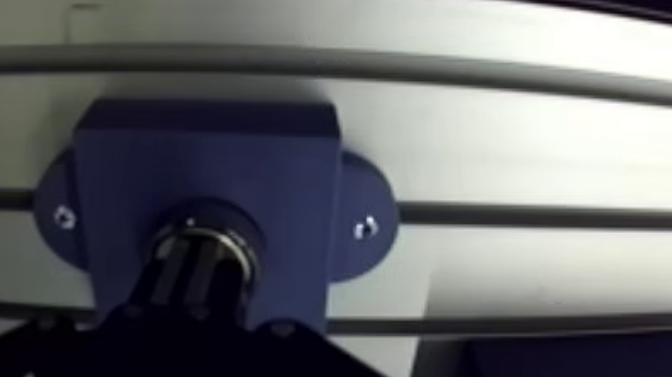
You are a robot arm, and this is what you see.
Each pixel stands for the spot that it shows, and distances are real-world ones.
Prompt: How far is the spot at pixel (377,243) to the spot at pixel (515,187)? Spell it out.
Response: two inches

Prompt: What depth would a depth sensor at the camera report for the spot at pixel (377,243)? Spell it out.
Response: eight inches

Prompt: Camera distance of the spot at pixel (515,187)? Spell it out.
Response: eight inches

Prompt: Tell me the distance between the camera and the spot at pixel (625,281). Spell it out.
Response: nine inches

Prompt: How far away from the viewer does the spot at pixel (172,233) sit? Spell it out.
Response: seven inches

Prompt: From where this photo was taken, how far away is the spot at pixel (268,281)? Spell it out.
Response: eight inches

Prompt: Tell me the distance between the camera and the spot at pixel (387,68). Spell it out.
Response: eight inches

